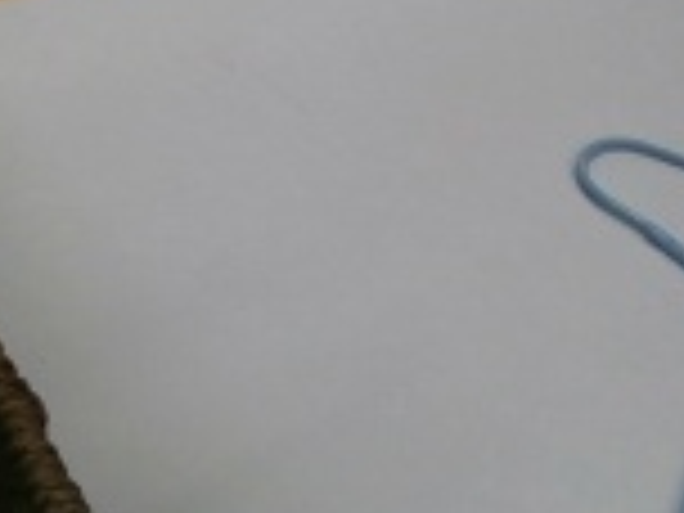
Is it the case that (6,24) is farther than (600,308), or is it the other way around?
(6,24)

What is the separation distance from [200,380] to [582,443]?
0.12 meters

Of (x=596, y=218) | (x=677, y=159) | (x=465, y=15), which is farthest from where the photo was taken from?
(x=465, y=15)

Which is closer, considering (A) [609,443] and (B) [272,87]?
(A) [609,443]

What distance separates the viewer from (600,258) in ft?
1.19

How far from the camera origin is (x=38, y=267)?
32.6cm

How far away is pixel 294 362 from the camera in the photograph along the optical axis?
31.1 cm

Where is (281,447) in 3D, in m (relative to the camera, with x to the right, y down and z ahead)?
(-0.018, 0.055, 0.288)

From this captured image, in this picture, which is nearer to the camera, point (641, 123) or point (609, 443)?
point (609, 443)

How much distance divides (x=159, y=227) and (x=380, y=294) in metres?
0.08

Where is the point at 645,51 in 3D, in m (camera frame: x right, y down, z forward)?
(0.143, -0.098, 0.468)

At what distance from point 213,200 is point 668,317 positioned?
0.543ft

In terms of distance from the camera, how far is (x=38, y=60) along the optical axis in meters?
0.41

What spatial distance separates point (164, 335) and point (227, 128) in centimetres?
11.0

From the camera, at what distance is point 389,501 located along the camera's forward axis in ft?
0.92

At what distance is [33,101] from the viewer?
387mm

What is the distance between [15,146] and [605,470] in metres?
0.24

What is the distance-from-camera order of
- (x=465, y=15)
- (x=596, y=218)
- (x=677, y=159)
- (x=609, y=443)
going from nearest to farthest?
(x=609, y=443)
(x=596, y=218)
(x=677, y=159)
(x=465, y=15)

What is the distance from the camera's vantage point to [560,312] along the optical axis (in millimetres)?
341

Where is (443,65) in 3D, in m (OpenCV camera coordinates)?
(0.045, -0.087, 0.440)

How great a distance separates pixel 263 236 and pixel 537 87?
158mm

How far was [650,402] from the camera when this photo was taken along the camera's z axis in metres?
0.32

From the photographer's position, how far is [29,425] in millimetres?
144
